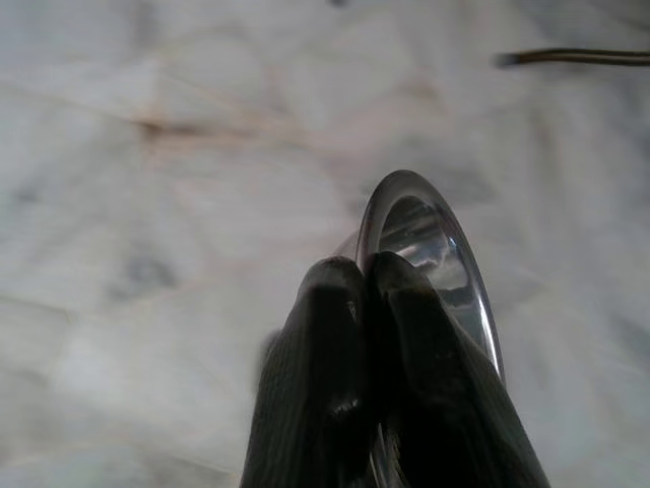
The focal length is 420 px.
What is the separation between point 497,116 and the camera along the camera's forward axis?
0.811 m

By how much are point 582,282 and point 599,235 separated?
0.101 metres

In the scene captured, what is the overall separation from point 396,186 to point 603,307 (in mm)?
846

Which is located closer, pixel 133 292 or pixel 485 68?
pixel 133 292

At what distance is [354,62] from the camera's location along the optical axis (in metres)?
0.799

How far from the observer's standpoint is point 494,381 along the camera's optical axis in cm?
6.2

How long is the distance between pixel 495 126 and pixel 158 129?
650 mm

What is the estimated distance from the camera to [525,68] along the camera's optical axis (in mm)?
832

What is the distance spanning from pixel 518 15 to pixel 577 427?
831 mm

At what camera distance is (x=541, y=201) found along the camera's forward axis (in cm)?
80.1

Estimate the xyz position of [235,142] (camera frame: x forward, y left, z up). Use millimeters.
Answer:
(767, 179, 196)

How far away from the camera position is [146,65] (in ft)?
2.586

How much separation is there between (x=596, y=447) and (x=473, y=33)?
2.775 ft

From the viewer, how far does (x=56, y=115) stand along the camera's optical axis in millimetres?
787

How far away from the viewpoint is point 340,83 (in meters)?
0.791

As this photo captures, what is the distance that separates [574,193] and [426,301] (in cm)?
88.3

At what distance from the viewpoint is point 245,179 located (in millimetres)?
761

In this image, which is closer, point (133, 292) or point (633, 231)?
point (133, 292)

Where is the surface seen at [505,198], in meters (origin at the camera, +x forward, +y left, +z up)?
(0.793, -0.336, 0.094)

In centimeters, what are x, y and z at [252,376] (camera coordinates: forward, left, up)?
(66.0, 12.6, -20.7)
